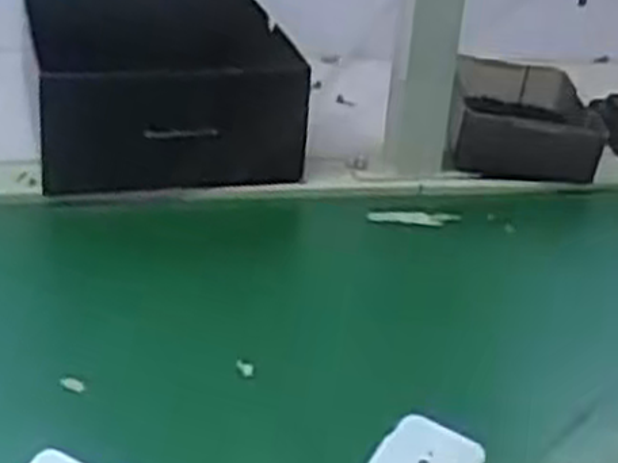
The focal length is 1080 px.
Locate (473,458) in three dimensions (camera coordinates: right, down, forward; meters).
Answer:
(0.075, 0.103, 0.491)

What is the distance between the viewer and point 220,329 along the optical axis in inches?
30.42

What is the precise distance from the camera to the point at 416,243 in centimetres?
77.1

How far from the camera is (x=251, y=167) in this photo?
30.19 inches

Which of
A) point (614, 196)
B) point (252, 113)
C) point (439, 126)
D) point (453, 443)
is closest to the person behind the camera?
point (453, 443)

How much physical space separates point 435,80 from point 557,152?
716mm

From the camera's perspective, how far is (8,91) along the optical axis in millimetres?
940

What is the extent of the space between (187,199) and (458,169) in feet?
0.681

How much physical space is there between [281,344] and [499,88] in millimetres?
330

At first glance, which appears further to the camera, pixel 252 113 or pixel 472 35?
pixel 472 35

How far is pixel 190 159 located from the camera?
29.41 inches

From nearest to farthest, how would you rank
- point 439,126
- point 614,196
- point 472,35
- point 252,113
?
point 252,113 → point 614,196 → point 472,35 → point 439,126

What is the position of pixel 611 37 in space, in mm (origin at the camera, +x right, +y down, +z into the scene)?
(388, -249, 1353)

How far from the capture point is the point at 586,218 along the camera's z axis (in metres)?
0.806

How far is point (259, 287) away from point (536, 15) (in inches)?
27.00

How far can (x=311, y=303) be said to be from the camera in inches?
30.38

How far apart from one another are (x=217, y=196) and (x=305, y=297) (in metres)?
0.095

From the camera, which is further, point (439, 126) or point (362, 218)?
point (439, 126)

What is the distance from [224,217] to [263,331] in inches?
3.48

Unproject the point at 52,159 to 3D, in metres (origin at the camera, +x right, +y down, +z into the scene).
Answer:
(-0.173, -0.049, 0.730)

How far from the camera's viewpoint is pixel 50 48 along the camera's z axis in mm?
785

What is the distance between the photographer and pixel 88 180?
29.22 inches

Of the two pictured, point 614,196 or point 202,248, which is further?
point 614,196
